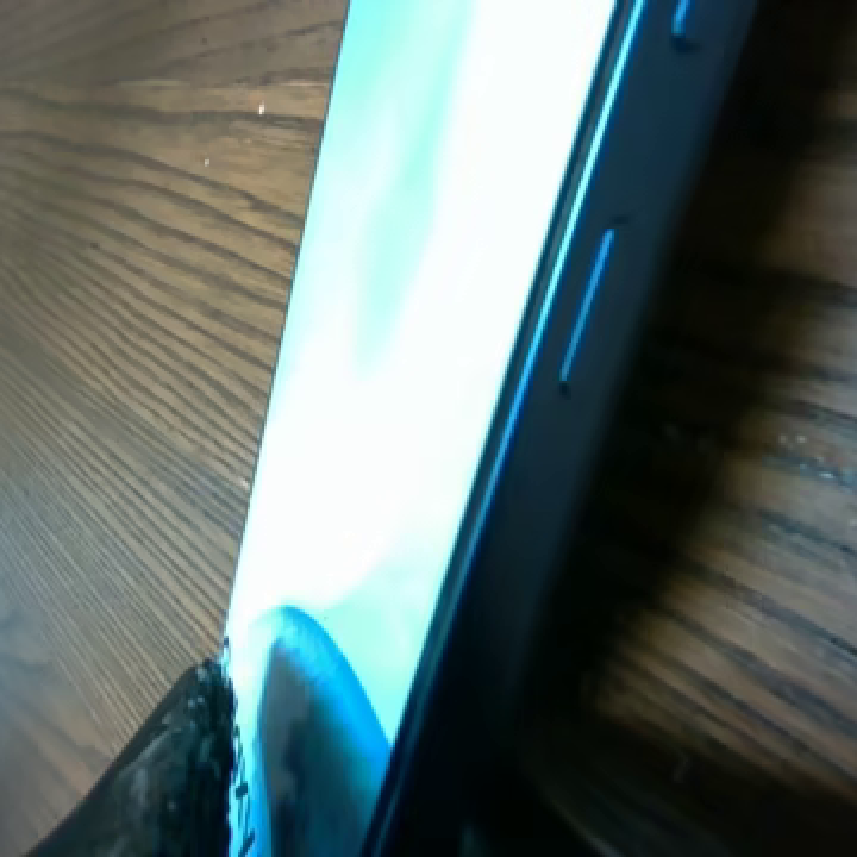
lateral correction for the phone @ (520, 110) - Right
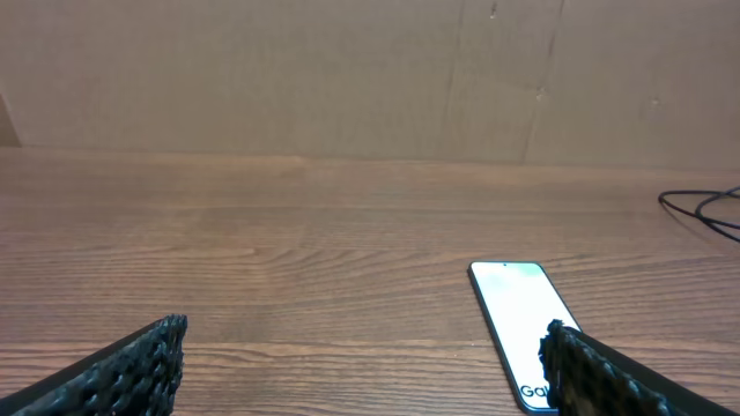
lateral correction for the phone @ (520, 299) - Right
